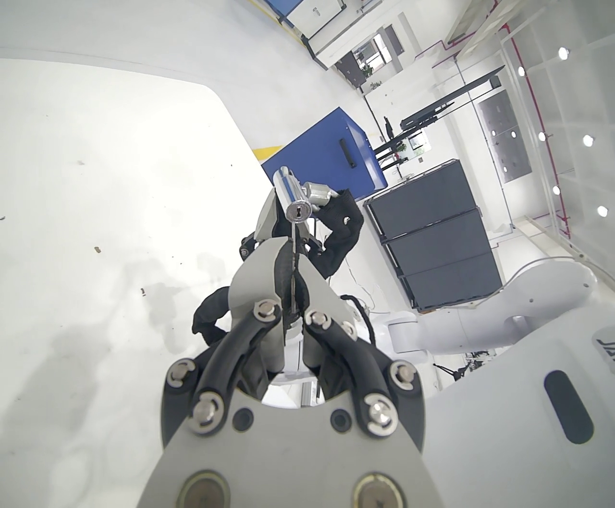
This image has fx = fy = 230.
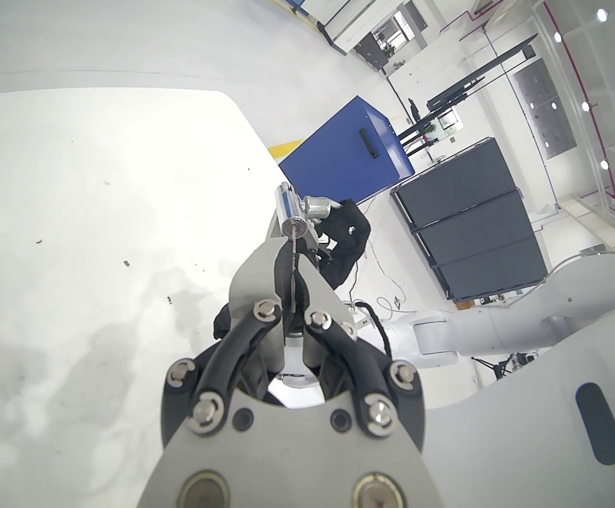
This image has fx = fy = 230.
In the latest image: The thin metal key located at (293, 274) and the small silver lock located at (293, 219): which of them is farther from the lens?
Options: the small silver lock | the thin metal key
the small silver lock

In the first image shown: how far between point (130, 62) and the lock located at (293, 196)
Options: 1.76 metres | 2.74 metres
1.76 metres

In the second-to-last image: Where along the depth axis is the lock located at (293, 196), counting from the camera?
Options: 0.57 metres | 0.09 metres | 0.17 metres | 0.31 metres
0.17 metres

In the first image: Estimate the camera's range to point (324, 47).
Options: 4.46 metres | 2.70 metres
4.46 metres

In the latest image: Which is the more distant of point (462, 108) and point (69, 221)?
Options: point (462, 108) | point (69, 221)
point (462, 108)

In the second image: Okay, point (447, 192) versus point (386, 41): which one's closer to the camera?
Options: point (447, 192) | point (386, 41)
point (447, 192)

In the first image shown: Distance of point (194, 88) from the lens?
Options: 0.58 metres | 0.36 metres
0.58 metres

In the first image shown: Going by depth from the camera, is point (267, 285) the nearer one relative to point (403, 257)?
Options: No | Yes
Yes

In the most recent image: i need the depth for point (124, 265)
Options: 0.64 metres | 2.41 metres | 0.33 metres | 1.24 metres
0.33 metres

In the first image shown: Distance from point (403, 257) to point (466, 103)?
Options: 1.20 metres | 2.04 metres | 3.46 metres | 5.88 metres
3.46 metres

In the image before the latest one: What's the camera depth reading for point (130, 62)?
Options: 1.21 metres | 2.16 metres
1.21 metres

